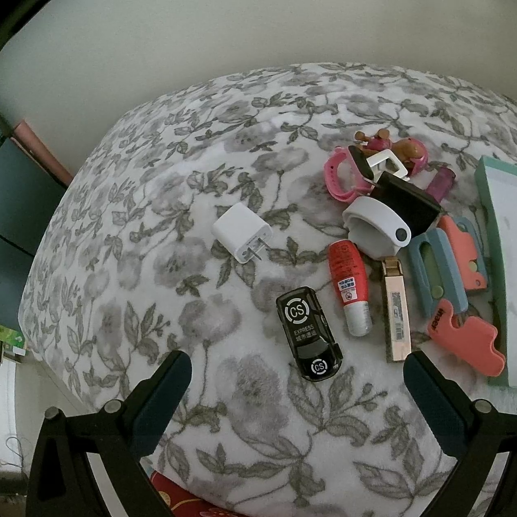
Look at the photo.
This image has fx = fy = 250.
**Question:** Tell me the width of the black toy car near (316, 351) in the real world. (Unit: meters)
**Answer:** Roughly 0.031 meters

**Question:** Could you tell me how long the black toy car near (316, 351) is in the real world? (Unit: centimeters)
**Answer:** Roughly 6.8 centimeters

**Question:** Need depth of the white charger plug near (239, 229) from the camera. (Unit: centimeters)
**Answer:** Roughly 21.1 centimeters

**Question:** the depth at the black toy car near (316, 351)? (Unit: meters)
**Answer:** Roughly 0.170 meters

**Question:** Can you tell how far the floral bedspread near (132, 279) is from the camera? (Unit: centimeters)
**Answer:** Roughly 25.1 centimeters

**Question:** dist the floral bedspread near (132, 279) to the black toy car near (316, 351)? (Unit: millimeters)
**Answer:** Roughly 228 millimeters

